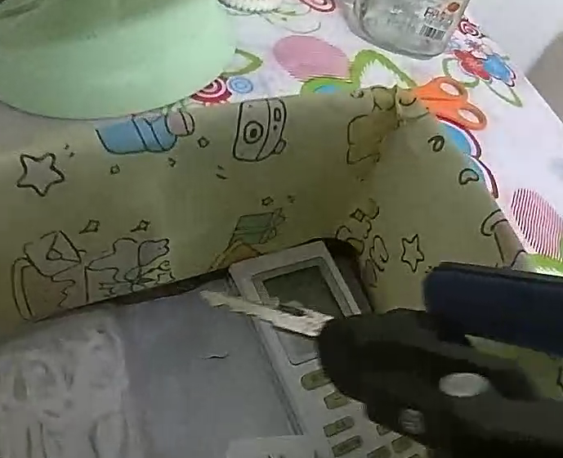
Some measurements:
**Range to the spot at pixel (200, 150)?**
14.7 centimeters

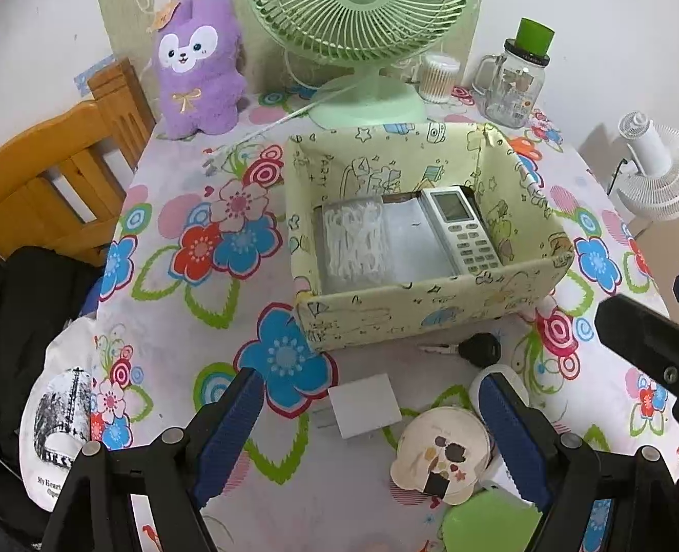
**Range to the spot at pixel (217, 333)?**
26.2 centimeters

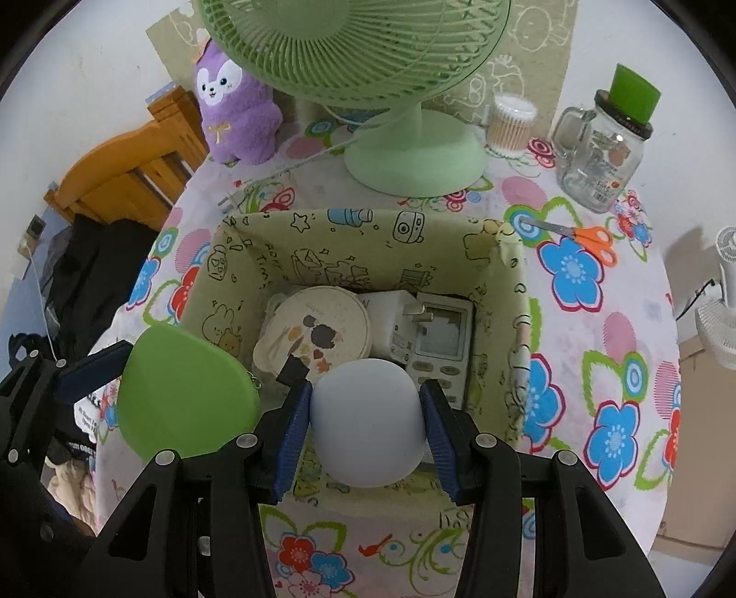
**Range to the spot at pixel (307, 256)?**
18.9 centimeters

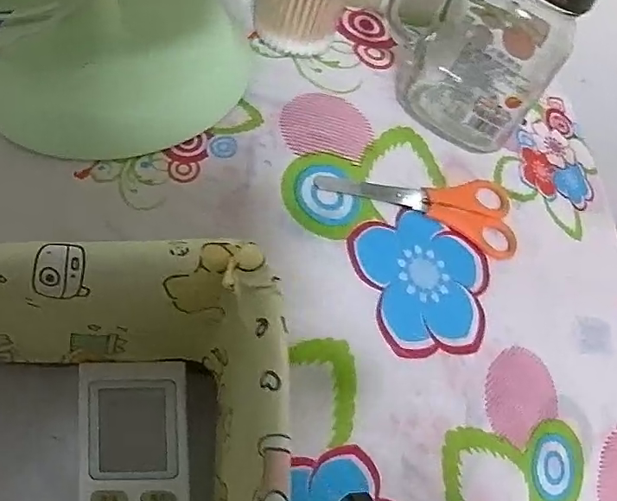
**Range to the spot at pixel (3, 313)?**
15.6 centimeters

